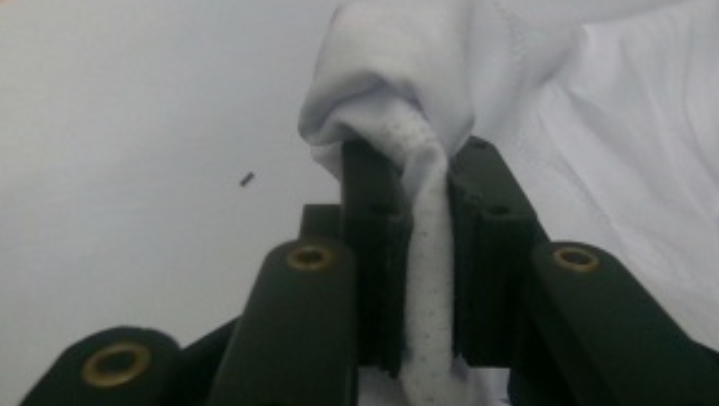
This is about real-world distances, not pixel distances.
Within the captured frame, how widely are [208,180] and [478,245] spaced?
122 mm

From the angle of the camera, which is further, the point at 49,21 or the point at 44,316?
the point at 49,21

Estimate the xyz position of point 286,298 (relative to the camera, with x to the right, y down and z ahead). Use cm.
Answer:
(-0.9, 1.3, 7.1)

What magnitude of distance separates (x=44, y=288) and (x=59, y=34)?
0.311 ft

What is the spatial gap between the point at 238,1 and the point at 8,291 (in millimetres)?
126

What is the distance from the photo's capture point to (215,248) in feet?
0.575

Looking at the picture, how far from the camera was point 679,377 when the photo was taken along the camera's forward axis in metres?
0.056

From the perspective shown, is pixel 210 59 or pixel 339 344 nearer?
pixel 339 344

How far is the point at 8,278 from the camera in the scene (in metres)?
0.174

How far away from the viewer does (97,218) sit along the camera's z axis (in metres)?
0.180

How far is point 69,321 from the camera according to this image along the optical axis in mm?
169

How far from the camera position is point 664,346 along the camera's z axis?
0.060 meters

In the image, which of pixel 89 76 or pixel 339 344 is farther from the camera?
pixel 89 76

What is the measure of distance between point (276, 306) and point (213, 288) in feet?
0.355

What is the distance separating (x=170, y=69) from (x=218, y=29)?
0.023 metres

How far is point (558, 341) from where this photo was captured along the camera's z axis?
6.7cm

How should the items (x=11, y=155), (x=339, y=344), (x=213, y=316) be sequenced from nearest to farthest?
(x=339, y=344)
(x=213, y=316)
(x=11, y=155)

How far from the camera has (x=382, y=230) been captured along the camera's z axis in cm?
8.2

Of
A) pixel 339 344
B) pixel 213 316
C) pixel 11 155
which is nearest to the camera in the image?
pixel 339 344

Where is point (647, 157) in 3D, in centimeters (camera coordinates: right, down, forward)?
(9.3, -1.5, 17.4)

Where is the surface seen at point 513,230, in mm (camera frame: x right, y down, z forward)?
(23, 4, 82)

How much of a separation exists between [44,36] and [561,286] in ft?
0.679

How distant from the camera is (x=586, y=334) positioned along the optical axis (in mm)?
63
